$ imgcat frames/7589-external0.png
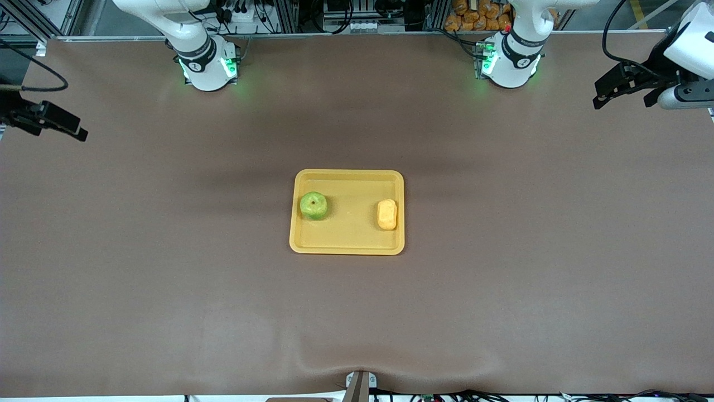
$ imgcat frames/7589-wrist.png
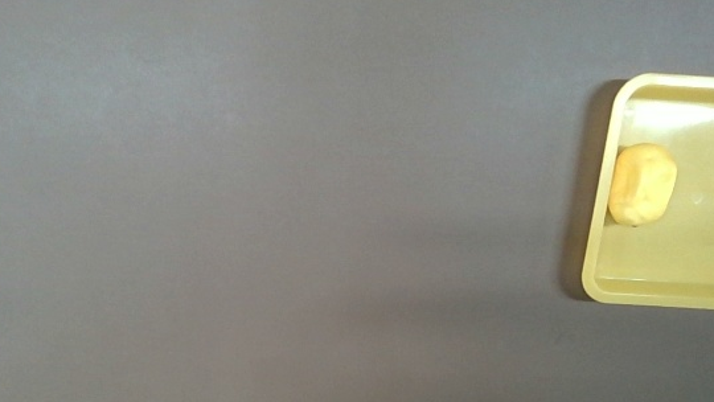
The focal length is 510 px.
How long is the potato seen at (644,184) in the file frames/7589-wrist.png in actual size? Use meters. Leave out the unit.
0.095
